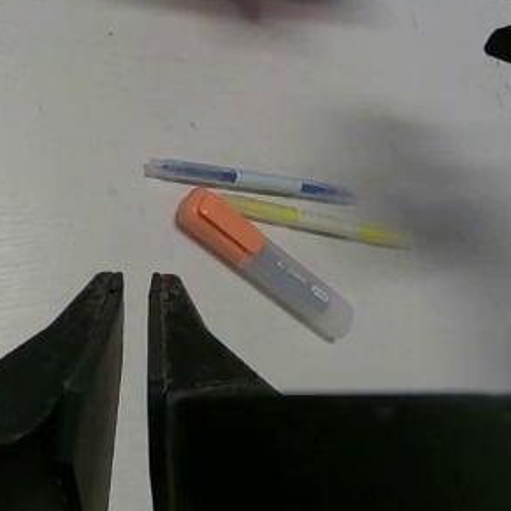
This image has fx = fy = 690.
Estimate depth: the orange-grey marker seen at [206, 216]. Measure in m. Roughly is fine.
0.35 meters
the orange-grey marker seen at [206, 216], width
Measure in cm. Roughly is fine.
2 centimeters
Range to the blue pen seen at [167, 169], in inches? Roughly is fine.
14 inches
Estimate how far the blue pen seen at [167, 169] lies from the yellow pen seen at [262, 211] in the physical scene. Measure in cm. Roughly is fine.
6 centimeters
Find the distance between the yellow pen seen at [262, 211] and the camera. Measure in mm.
384 millimeters
